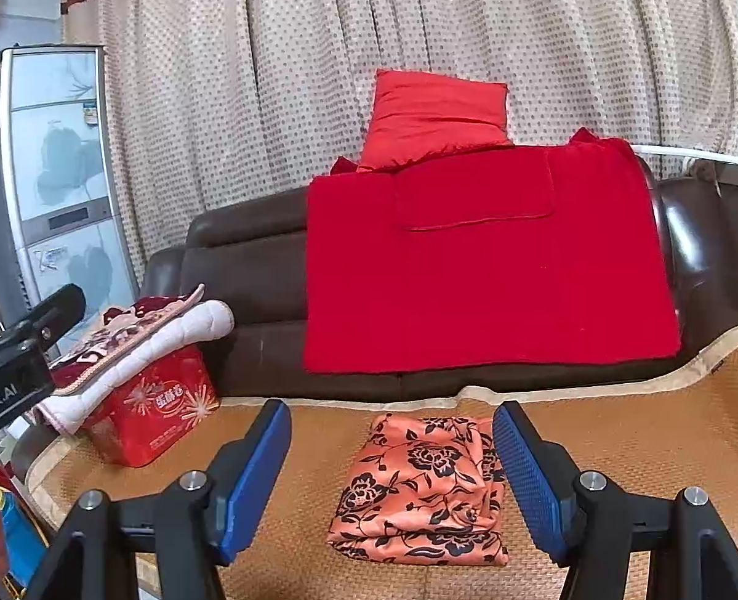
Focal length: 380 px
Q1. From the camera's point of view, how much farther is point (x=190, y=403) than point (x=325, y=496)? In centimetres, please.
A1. 26.6 centimetres

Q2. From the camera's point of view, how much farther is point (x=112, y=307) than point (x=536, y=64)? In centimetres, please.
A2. 17.0 centimetres

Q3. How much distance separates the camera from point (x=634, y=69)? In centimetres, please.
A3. 82.0 centimetres

